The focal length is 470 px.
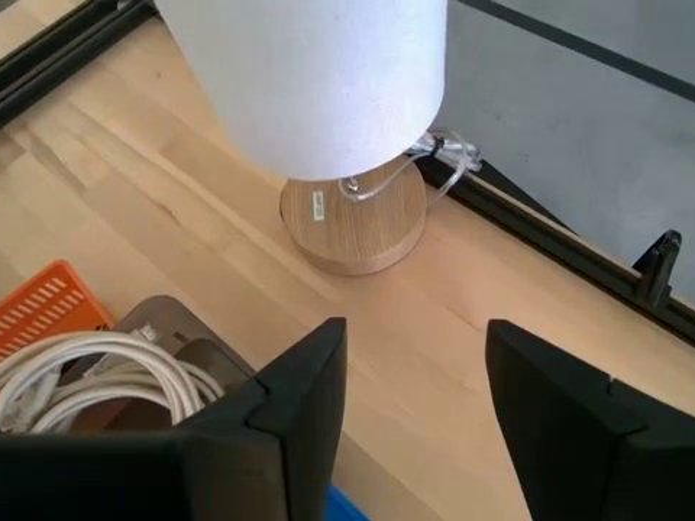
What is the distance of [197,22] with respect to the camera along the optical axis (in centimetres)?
21.4

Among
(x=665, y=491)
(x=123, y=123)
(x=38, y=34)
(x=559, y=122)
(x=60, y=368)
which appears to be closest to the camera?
(x=665, y=491)

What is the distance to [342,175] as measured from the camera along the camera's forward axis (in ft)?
0.961

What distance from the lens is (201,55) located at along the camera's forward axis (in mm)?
239

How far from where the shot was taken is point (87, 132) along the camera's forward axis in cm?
57.7

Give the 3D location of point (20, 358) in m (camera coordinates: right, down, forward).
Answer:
(-0.211, 0.063, 0.317)

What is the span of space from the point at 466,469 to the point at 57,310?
0.394m

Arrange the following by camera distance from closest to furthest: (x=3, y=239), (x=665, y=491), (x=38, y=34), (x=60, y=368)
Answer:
1. (x=665, y=491)
2. (x=60, y=368)
3. (x=3, y=239)
4. (x=38, y=34)

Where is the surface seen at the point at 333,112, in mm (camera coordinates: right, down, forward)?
(-7, -78, 248)

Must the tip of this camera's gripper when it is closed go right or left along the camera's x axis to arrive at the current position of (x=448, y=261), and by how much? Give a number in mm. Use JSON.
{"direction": "right", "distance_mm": 79}

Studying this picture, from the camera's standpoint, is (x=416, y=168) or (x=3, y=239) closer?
(x=416, y=168)

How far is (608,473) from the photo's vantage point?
0.194 ft

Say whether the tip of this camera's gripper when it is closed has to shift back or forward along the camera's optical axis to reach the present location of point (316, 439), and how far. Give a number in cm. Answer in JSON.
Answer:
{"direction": "back", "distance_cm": 3.3}

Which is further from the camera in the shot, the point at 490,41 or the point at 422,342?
the point at 490,41

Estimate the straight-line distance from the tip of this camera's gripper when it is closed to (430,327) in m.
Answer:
0.322

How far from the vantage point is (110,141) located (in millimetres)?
566

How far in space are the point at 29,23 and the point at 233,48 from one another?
636 mm

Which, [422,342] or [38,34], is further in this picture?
[38,34]

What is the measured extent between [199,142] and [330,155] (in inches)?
12.73

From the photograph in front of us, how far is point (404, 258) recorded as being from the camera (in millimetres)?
454

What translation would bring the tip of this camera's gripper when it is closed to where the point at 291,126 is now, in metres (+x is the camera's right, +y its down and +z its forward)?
(-0.047, -0.091, 0.150)

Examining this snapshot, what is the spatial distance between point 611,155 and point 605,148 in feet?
0.106

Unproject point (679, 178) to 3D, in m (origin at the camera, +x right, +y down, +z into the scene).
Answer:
(1.013, -0.249, 1.359)

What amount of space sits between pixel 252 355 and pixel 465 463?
20.6 centimetres

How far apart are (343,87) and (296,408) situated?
0.201 metres

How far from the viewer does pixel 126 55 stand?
627 millimetres

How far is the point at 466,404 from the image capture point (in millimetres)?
390
